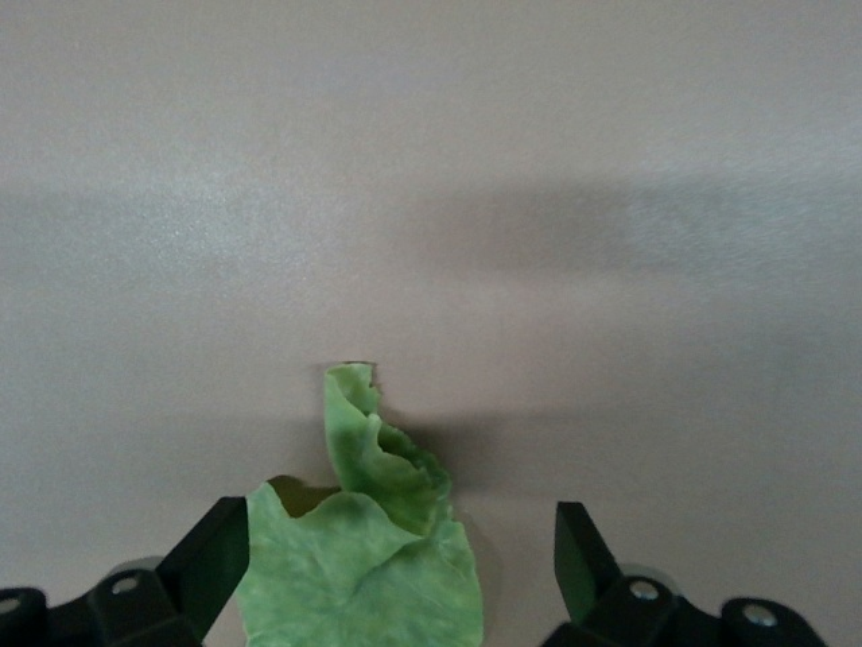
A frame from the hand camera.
What is the vertical displacement of the wrinkly green lettuce at (372, 569) from the gripper axis in the gripper's frame, in centimetres?
Answer: down: 3.3 cm
Which direction and how far sideways to align the fingertips with the wrinkly green lettuce at (372, 569), in centimetres?
Answer: left: 1.4 cm
Along the gripper's forward direction, how far do the fingertips have left to the wrinkly green lettuce at (372, 569), in centimetres?
Answer: 3.3 cm
